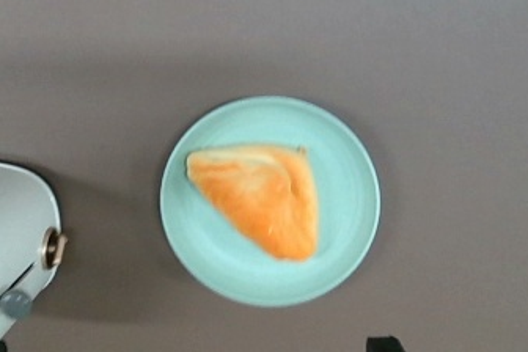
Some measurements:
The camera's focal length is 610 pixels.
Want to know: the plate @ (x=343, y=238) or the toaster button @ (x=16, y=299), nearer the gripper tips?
The toaster button is closer.

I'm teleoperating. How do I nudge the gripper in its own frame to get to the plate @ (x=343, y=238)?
Go 11.2 cm right, 10.2 cm down and 40.1 cm forward.

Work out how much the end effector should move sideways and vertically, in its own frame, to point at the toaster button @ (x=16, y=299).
You'd move 15.4 cm left and 11.4 cm down.

